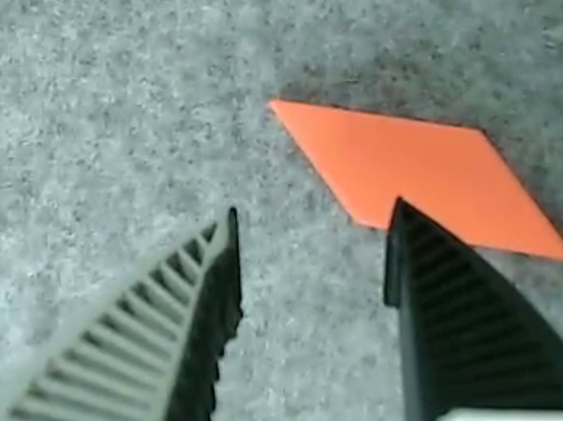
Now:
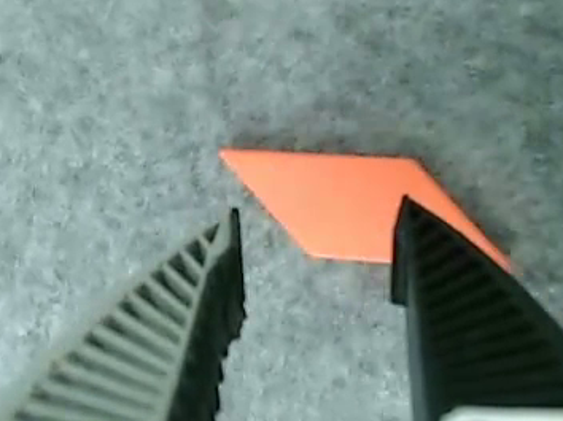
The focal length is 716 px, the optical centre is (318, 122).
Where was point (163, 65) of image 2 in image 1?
[213, 3]
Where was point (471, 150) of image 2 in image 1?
[540, 127]
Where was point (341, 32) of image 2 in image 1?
out of view
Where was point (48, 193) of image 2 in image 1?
[74, 127]
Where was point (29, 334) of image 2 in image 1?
[38, 275]
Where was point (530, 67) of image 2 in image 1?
out of view
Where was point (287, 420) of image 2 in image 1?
[309, 394]
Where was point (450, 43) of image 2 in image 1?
[530, 10]
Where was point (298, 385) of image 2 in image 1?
[325, 359]
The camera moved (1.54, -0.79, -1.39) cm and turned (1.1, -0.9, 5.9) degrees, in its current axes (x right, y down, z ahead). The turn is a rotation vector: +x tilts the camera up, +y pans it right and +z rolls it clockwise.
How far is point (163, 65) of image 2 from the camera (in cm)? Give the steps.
In image 1: (213, 3)
Lens distortion: small
Corrected for the turn = (213, 3) rotated by (-1.1, 0.9, -5.9) degrees = (214, 28)
Shift in x = 214 - 163 = 51 px
Pixels from centre = 214 - 318 = -104 px
Depth = (focal length * move right - pixels from centre * move ahead) / shift = (716 * 1.54 - (-104) * (-1.39)) / 51 = (1102.64 - 144.56) / 51 = 958.08 / 51 = 18.8 cm
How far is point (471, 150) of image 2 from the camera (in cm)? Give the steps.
In image 1: (540, 127)
Lens distortion: small
Corrected for the turn = (540, 127) rotated by (-1.1, 0.9, -5.9) degrees = (552, 117)
Shift in x = 552 - 471 = 81 px
Pixels from centre = 552 - 318 = 234 px
Depth = (focal length * move right - pixels from centre * move ahead) / shift = (716 * 1.54 - 234 * (-1.39)) / 81 = (1102.64 - (-325.26)) / 81 = 1427.9 / 81 = 17.6 cm
